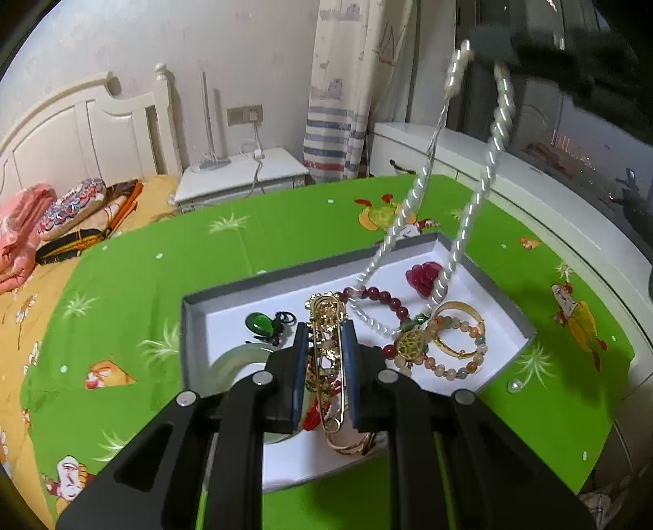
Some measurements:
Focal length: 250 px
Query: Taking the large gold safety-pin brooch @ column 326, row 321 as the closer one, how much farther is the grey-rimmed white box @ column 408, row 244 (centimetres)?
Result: Looks like 14 centimetres.
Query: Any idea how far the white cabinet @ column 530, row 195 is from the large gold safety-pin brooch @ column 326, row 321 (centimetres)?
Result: The distance is about 48 centimetres.
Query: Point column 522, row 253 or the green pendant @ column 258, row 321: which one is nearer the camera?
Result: The green pendant @ column 258, row 321, it seems.
